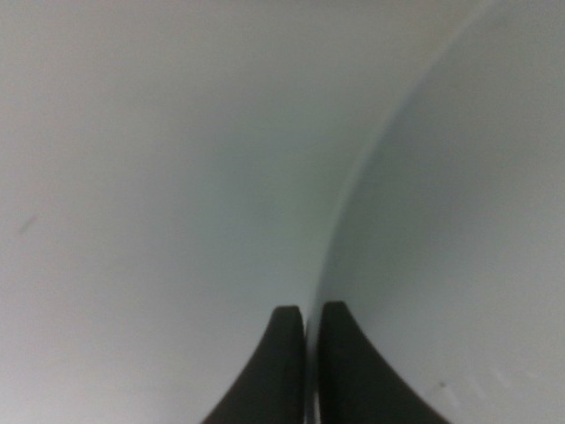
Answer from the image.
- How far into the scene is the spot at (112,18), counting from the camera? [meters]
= 0.118
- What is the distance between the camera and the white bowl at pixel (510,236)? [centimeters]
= 13.5
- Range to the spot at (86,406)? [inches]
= 5.7
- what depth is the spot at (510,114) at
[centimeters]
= 12.7
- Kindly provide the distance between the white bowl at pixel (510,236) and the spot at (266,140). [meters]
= 0.067
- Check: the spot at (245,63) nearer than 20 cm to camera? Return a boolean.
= true
